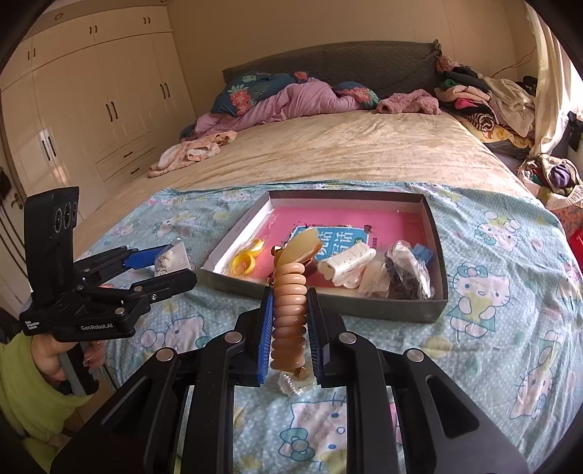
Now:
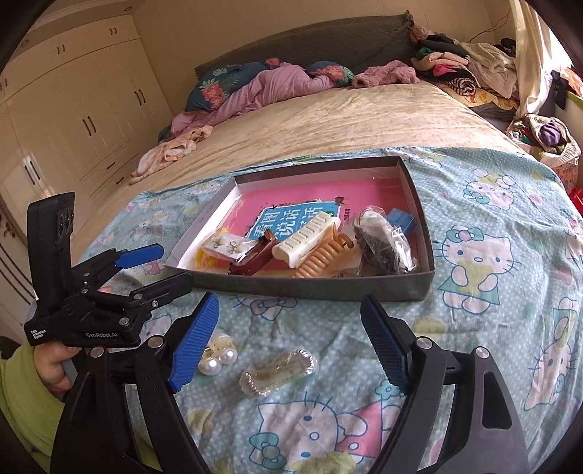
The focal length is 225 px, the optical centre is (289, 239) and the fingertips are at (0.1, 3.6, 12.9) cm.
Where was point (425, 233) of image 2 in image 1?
[442, 268]
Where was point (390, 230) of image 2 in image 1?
[416, 263]
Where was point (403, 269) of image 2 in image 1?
[424, 296]
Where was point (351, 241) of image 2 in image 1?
[382, 268]
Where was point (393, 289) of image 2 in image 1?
[411, 311]
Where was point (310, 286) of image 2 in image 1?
[343, 303]
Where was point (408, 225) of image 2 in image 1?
[428, 259]
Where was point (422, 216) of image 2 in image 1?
[440, 252]
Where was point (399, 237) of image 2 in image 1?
[422, 270]
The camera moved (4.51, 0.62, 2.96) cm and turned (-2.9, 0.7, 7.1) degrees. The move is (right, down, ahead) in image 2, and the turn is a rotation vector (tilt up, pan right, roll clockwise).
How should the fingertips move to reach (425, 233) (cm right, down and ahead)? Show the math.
Match in image 1: (442, 268)
Lens distortion: too large to triangulate
Depth ≈ 18.4 cm
Right of the camera ≈ 12.9 cm
Down from the camera ≈ -0.5 cm
Offset = (right, down, depth) - fingertips = (12.9, -0.5, 18.4) - (0.1, 3.6, 12.9) = (12.8, -4.1, 5.5) cm
Between the fingers? no
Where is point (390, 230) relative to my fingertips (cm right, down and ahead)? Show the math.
Match in image 1: (416, 263)
Lens distortion: too large to triangulate
Depth ≈ 18.3 cm
Right of the camera ≈ 8.9 cm
Down from the camera ≈ -0.8 cm
Offset = (right, down, depth) - fingertips = (8.9, -0.8, 18.3) - (0.1, 3.6, 12.9) = (8.8, -4.4, 5.4) cm
Between the fingers? no
